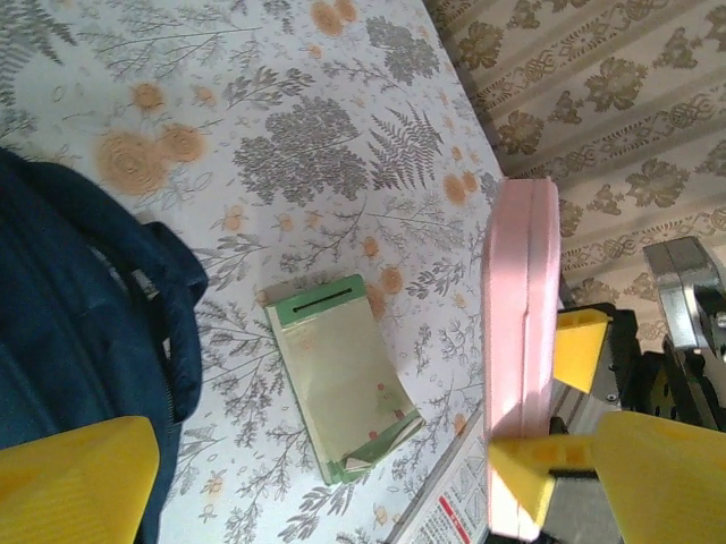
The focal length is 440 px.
To reach the green packet, what x, y, z offset in m should be added to the fingertip position? Axes are the camera's: x right, y forward, z up. Answer: (-0.026, 0.246, -0.058)
